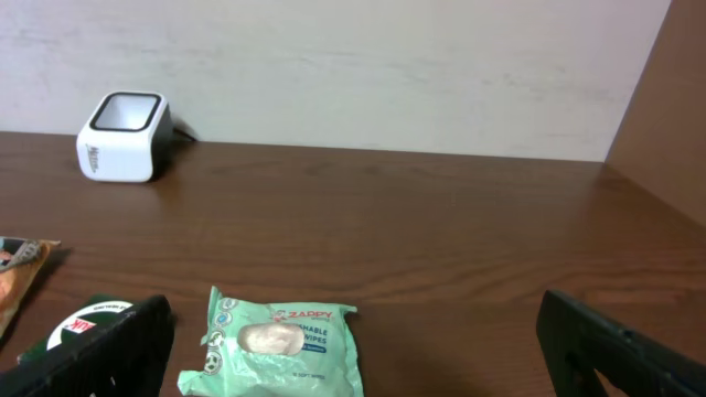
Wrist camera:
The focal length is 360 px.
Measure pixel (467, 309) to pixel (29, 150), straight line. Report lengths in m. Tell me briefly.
The distance is about 0.624 m.
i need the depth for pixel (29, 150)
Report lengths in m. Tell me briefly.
The depth is 0.513 m.
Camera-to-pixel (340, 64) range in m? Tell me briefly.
About 0.538 m from the camera.
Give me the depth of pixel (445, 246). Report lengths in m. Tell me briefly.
Its depth is about 0.398 m.
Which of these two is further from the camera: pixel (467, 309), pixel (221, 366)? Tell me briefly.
Probably pixel (467, 309).
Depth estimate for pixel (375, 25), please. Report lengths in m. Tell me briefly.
The depth is 0.513 m.
